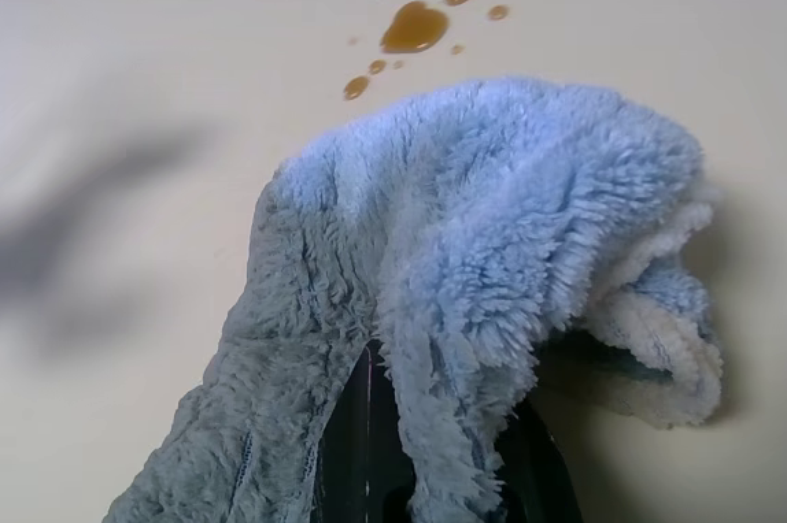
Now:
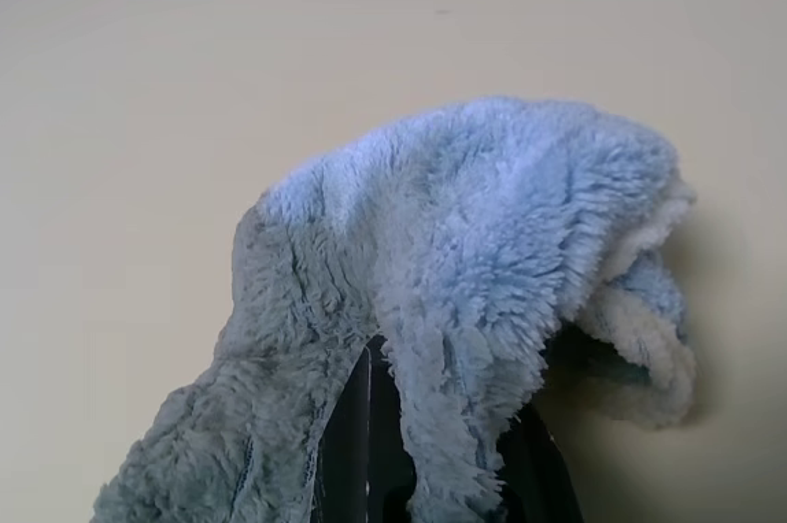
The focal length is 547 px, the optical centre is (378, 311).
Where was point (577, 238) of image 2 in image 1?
moved
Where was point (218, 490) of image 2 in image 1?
moved
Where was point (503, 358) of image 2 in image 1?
moved
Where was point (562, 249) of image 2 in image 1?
moved
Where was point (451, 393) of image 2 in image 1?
moved
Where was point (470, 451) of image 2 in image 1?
moved
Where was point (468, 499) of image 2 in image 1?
moved
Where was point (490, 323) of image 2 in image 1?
moved
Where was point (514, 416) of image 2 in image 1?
on the gripper
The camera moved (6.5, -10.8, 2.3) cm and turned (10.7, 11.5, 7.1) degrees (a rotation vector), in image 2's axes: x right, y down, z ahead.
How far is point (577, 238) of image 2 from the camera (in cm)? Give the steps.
In image 1: it moved, so can't triangulate
Depth ≈ 9.4 cm
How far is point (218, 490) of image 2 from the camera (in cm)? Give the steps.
In image 1: it moved, so can't triangulate
Depth ≈ 11.6 cm
